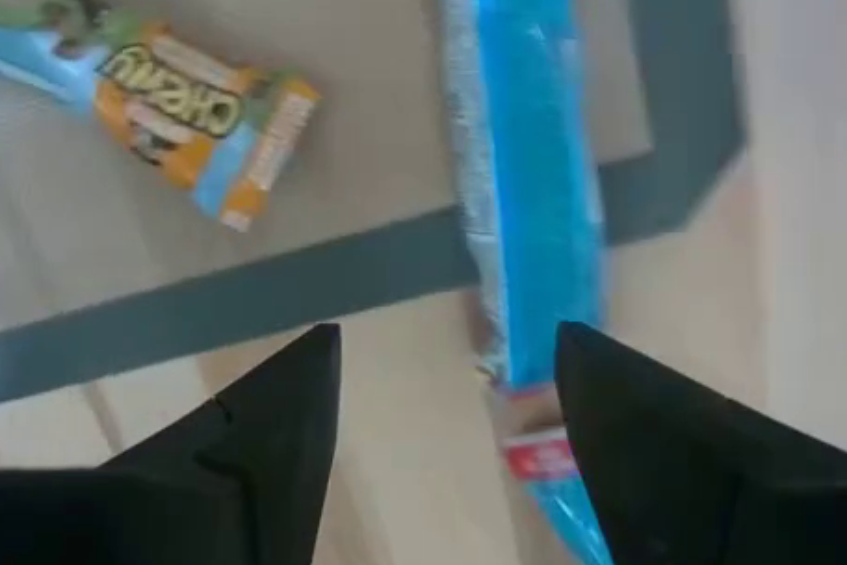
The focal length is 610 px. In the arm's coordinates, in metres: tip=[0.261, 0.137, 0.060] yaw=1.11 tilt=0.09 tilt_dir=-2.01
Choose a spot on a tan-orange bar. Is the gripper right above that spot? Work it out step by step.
Tan-orange bar: pixel (75, 43)
Where the gripper would land: (452, 217)
Gap right in the picture: about -0.096 m
Gap up in the picture: about 0.049 m
Picture right, in the arm's axes = (cos(yaw), sin(yaw)) = (cos(1.11), sin(1.11)) = (0.445, 0.896)
Picture up, in the arm's axes = (-sin(yaw), cos(yaw)) = (-0.896, 0.445)
Move = gap right * picture right + gap up * picture up = -0.096 * (0.445, 0.896) + 0.049 * (-0.896, 0.445) = (-0.087, -0.064) m
Target = tip + move = (0.261, 0.137) + (-0.087, -0.064) = (0.174, 0.073) m
Length of the move = sqrt((-0.087)^2 + (-0.064)^2) = 0.108 m
Lined up (within 0.02 m)? 0.108 >= 0.02, so no
